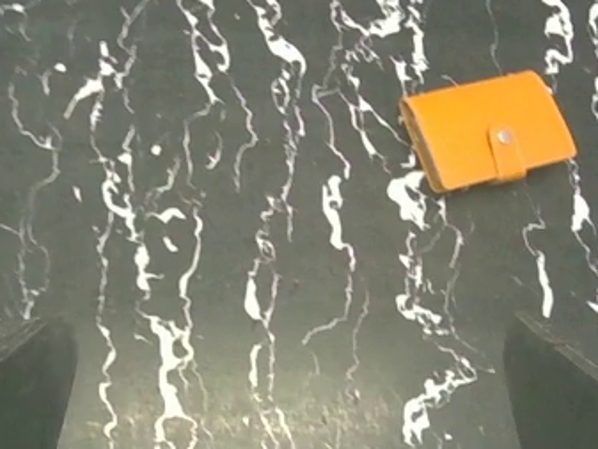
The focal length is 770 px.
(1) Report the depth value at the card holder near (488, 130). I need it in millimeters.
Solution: 531 millimeters
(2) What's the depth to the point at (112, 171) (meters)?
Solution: 0.509 meters
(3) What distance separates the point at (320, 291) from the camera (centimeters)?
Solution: 49.8 centimeters
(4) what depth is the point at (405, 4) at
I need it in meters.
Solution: 0.591 meters
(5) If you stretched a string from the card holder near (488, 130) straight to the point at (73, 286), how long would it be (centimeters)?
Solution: 29.5 centimeters
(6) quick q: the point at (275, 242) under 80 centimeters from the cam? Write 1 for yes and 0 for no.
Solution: 1
